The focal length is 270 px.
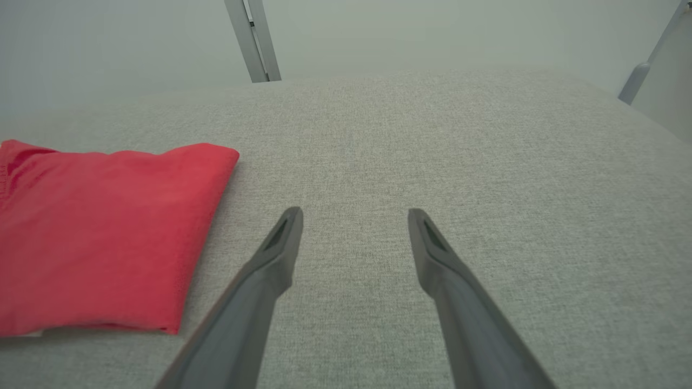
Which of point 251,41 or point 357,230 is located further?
point 251,41

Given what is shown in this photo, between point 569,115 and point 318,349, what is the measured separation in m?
0.307

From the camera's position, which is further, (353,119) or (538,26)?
(538,26)

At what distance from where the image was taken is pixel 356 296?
144mm

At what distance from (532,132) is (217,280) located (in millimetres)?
277

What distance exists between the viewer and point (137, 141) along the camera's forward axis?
0.275 m

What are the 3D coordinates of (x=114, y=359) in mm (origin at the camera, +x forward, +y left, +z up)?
(133, 121, -87)

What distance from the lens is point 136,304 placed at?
0.131 m

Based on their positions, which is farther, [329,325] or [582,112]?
[582,112]

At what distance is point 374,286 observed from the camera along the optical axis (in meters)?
0.147

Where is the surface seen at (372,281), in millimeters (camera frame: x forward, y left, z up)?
(149, -15, -49)

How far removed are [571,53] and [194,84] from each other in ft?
3.115

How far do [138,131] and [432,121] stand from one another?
0.318 m

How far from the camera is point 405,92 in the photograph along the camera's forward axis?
0.310 m

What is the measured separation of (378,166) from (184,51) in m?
0.664

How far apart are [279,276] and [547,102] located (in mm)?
328

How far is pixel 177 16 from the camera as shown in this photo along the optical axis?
0.575m

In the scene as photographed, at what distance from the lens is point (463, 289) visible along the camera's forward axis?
7.0 centimetres

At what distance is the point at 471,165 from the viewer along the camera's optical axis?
20.8 cm

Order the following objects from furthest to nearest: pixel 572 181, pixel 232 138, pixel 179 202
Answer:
pixel 232 138
pixel 572 181
pixel 179 202

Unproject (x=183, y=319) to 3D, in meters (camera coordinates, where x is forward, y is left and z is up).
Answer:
(0.144, 0.089, -0.069)

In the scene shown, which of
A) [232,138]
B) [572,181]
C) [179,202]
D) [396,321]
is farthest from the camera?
[232,138]

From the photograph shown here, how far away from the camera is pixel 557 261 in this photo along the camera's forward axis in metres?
0.149
